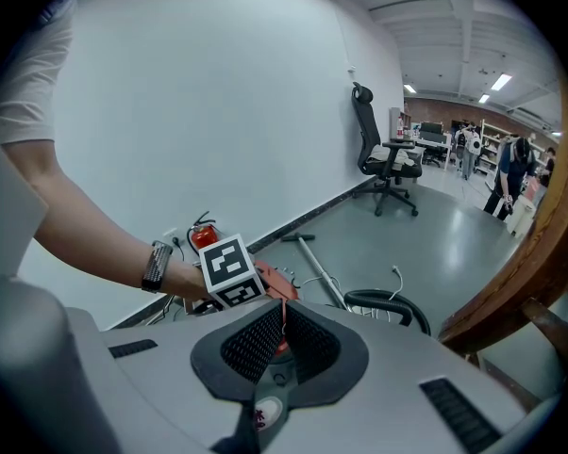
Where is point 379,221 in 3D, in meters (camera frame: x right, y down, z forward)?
(0.840, -0.048, 1.116)

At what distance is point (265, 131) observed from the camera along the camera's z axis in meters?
0.755

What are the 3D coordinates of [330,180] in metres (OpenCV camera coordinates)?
(0.430, -0.432, 1.248)

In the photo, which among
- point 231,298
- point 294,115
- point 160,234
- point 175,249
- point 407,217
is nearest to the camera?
point 231,298

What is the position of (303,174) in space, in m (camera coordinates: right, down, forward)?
(0.147, -0.399, 1.045)

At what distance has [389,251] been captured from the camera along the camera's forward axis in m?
0.853

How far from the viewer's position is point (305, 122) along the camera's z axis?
2.844 ft

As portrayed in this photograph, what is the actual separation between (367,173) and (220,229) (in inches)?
52.90

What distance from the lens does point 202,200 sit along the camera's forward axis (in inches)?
28.30

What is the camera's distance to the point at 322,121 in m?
0.937

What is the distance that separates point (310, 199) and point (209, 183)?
2.623ft

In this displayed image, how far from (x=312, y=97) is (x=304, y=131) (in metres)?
0.274

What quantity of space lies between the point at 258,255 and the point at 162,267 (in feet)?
3.014

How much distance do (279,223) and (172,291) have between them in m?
0.961

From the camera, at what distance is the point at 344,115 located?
1027mm

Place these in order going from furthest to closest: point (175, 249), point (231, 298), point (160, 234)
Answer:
1. point (175, 249)
2. point (160, 234)
3. point (231, 298)

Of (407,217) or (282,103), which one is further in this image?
(407,217)

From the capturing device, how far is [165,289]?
155 millimetres

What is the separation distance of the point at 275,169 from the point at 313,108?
54.8 centimetres

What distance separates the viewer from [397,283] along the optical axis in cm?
66.8

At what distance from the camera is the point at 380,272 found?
0.752m

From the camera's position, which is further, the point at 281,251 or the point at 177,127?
the point at 281,251

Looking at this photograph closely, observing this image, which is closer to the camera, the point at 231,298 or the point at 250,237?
the point at 231,298
